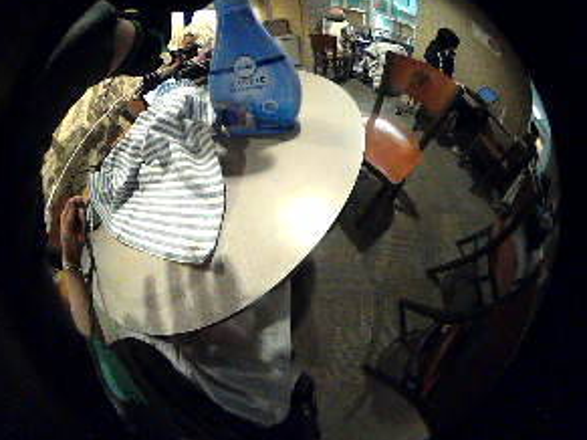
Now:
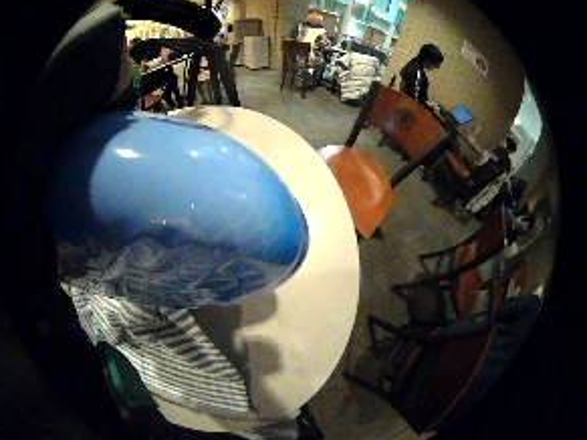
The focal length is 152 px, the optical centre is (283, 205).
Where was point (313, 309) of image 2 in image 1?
[315, 140]
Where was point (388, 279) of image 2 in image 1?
[422, 263]
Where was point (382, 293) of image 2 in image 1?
[416, 277]
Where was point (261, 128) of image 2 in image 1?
hidden
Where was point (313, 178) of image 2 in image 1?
[322, 87]
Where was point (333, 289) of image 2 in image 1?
[336, 131]
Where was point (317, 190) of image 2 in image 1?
[325, 91]
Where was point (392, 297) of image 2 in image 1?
[427, 284]
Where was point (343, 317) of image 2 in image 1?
[349, 149]
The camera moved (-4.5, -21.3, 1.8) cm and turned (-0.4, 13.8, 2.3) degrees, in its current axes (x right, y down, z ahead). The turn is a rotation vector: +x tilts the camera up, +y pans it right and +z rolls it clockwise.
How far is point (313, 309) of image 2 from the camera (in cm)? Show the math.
In image 1: (315, 140)
Lens distortion: too large to triangulate
Depth ≈ 16.4 cm
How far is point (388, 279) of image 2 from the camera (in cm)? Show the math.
In image 1: (422, 263)
Lens distortion: too large to triangulate
Depth ≈ 90.5 cm
